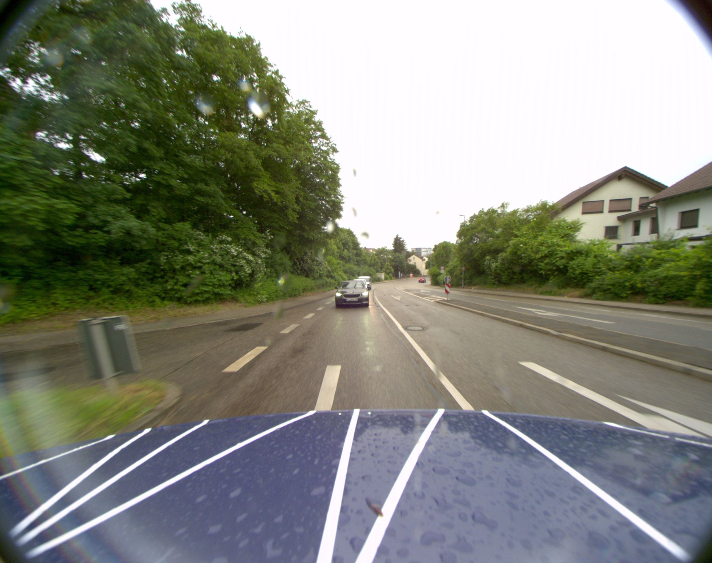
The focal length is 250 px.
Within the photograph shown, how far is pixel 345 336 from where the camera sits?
23.9ft

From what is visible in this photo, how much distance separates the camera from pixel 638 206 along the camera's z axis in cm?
2707

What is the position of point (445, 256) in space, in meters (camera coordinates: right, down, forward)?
(21.06, -6.72, 59.68)

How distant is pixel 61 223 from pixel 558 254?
26.7 m

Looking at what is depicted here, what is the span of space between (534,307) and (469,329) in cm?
802

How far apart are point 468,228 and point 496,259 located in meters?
5.86

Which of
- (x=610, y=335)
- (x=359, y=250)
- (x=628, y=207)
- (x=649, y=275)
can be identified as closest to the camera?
(x=610, y=335)

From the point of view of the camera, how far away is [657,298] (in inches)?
481

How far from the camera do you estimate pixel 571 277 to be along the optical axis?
60.6ft

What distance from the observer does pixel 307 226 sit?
2139cm

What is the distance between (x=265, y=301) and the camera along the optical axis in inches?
605

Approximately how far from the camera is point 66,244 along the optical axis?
8.08 metres

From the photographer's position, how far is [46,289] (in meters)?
8.43

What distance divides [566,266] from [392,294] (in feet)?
44.8

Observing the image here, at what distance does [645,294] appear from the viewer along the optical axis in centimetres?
1268

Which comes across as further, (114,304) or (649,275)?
(649,275)

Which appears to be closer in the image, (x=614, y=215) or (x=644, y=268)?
(x=644, y=268)

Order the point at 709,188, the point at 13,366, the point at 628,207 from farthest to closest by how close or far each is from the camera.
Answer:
the point at 628,207
the point at 709,188
the point at 13,366

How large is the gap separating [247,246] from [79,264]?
22.4 ft

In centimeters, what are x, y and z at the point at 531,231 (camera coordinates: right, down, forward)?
(1537, -464, 2211)

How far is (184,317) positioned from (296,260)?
11.4 metres

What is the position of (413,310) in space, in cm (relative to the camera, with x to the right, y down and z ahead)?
(279, 129, 1233)
